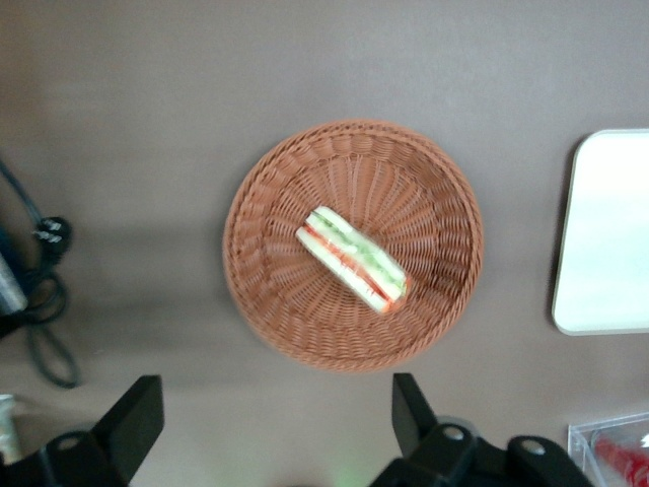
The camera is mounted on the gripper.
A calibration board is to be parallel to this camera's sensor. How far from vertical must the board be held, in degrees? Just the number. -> 75
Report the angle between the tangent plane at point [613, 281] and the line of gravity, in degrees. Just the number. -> 89
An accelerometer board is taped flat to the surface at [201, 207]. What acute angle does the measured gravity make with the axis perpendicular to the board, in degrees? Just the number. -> 0
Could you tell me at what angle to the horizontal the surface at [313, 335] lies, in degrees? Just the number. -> 63
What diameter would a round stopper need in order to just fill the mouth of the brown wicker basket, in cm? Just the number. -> 27.3
